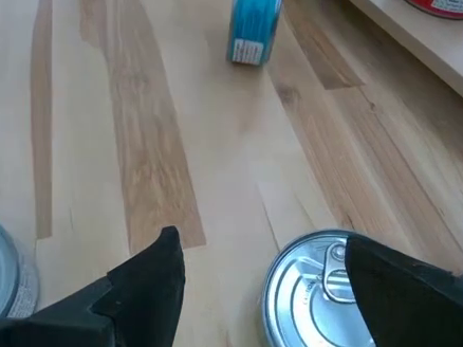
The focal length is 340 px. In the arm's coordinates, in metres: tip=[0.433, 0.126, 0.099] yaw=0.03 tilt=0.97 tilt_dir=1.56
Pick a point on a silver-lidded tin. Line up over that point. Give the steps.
Silver-lidded tin: pixel (318, 304)
Going straight down, the gripper lands at: (247, 322)
Offset right in the picture ≈ 0.033 m
Offset up in the picture ≈ 0.002 m
Picture right, in the arm's axes = (cos(yaw), sin(yaw)) = (cos(0.03), sin(0.03)) = (1.000, 0.030)
Picture up, in the arm's axes = (-sin(yaw), cos(yaw)) = (-0.030, 1.000)
Move = offset right × picture right + offset up × picture up = 0.033 × (1.000, 0.030) + 0.002 × (-0.030, 1.000) = (0.033, 0.003) m
New position = tip + move = (0.433, 0.126) + (0.033, 0.003) = (0.466, 0.129) m
Length of the move = √(0.033² + 0.003²) = 0.033 m
Lined up before moving (within 0.02 m)? 0.033 ≥ 0.02, so no
